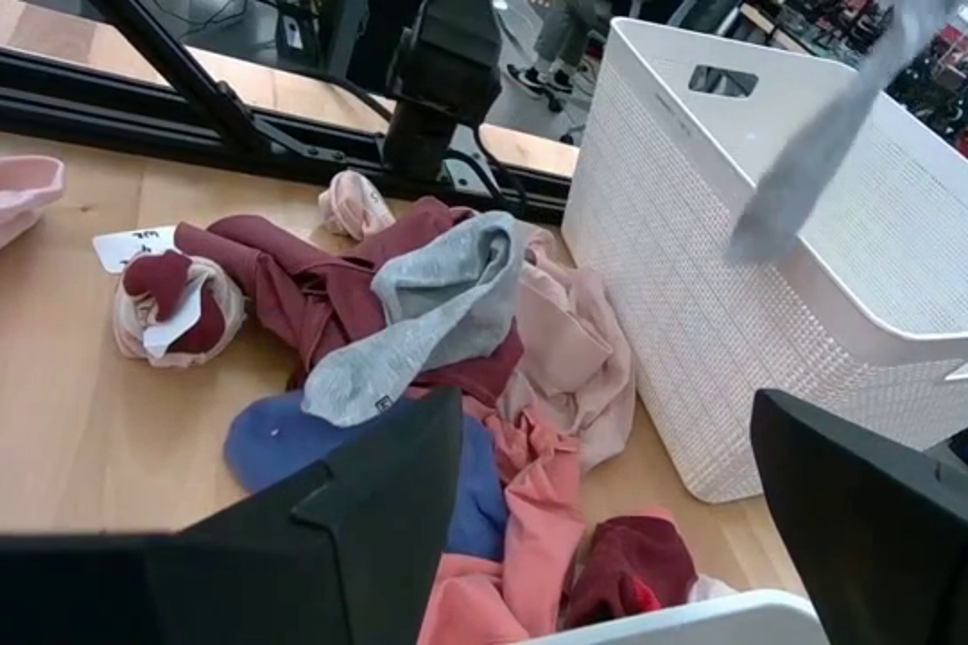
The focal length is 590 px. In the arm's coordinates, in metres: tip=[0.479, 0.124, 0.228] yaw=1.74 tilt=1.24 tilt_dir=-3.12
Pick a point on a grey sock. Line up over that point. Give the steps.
Grey sock: pixel (432, 307)
Spot straight below the gripper: below the image
Offset right in the image ≈ -0.024 m
Offset up in the image ≈ 0.196 m
Image right, in the arm's axes = (cos(yaw), sin(yaw)) = (cos(1.74), sin(1.74)) = (-0.168, 0.986)
Image up, in the arm's axes = (-sin(yaw), cos(yaw)) = (-0.986, -0.168)
Move = offset right · image right + offset up · image up = -0.024 · (-0.168, 0.986) + 0.196 · (-0.986, -0.168) = (-0.189, -0.057) m
Target = tip + move = (0.479, 0.124) + (-0.189, -0.057) = (0.290, 0.067) m
Length of the move = √((-0.189)² + (-0.057)²) = 0.197 m
Lined up to begin with (within 0.02 m)? 0.197 ≥ 0.02, so no
